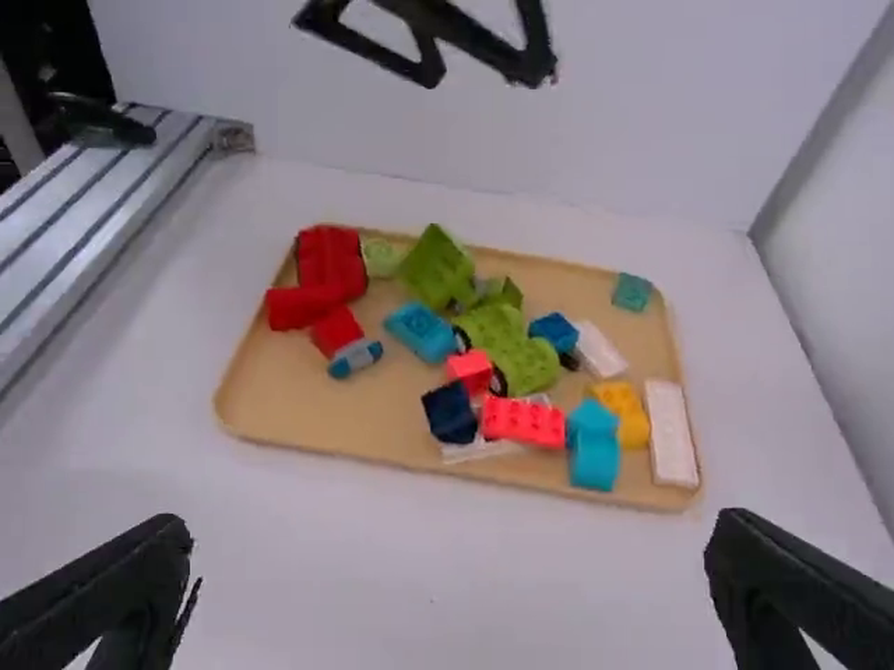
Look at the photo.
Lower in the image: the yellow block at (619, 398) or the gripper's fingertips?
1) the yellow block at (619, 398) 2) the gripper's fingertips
2
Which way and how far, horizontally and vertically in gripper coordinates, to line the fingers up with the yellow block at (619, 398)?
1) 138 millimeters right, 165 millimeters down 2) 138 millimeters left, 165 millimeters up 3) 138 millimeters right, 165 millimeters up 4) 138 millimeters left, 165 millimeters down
1
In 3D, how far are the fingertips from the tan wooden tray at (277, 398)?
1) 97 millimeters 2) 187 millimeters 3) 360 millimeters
3
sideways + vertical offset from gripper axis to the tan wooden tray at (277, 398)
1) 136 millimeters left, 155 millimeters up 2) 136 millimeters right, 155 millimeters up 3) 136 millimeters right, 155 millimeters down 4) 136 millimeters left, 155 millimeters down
4
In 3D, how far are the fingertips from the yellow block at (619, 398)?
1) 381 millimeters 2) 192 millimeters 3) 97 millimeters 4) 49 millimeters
1
